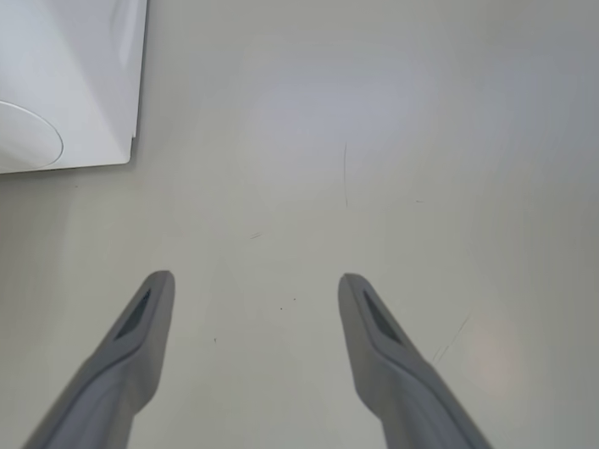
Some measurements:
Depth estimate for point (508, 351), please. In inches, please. 14.1 in
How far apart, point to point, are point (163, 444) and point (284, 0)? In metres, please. 0.540 m
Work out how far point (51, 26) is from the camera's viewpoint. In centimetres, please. 26.1 cm
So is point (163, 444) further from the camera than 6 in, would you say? Yes
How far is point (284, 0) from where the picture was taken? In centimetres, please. 55.4 cm
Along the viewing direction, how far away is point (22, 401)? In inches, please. 12.6 in
